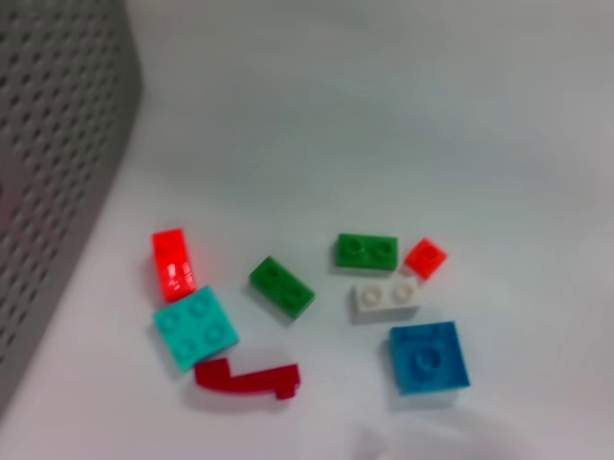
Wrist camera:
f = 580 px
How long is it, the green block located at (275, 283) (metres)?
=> 0.031 m
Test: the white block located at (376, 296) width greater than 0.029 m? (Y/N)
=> N
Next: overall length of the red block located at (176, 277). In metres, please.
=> 0.034 m
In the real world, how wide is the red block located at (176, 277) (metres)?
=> 0.015 m
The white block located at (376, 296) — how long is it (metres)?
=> 0.032 m
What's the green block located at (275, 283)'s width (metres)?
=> 0.017 m
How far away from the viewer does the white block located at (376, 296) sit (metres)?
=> 0.287 m
